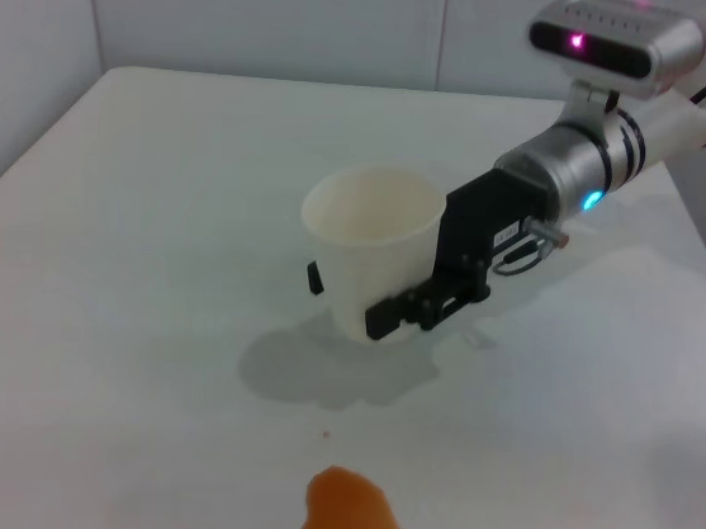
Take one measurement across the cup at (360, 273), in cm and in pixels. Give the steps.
Physical span ≈ 10.0 cm
Endpoints: (348, 336), (381, 166)
Span in pixels = √((381 - 348)² + (336 - 166)²) = 173 px
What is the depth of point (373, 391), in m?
0.474
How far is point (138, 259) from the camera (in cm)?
57.8
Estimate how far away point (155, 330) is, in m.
0.513
